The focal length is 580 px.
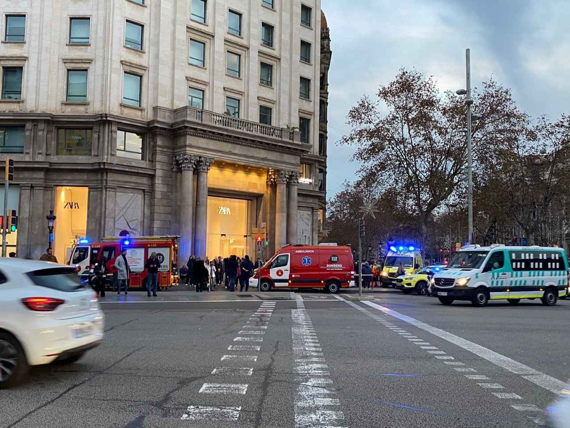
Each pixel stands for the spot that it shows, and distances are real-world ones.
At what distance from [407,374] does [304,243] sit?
1485 inches

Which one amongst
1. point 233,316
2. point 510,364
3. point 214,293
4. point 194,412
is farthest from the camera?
point 214,293

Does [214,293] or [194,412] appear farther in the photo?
[214,293]

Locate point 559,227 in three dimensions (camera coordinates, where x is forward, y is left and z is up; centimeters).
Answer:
(6958, -3186, -153)

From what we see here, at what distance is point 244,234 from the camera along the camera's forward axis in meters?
42.7

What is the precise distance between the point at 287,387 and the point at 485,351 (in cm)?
461

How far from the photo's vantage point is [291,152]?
41353 millimetres

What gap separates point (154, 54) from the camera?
121 feet

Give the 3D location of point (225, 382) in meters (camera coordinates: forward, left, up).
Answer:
(7.20, 0.74, -2.09)

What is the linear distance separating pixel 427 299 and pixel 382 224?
53968 mm

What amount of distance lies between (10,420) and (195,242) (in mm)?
30877

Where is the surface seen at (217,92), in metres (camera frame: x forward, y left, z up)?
(39.35, 4.60, 8.25)

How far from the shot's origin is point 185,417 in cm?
556

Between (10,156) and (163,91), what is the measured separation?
1004cm

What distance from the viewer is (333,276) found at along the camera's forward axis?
99.0ft

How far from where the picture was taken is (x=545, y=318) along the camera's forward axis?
56.0 feet

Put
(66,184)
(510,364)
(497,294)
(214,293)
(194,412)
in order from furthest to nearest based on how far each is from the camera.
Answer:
(66,184)
(214,293)
(497,294)
(510,364)
(194,412)

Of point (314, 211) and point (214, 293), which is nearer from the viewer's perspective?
point (214, 293)

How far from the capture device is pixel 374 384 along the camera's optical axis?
23.7ft

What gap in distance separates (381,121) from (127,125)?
1791 cm

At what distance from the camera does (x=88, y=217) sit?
113 feet

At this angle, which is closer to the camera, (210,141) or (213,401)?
(213,401)

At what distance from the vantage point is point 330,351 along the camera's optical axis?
32.3ft
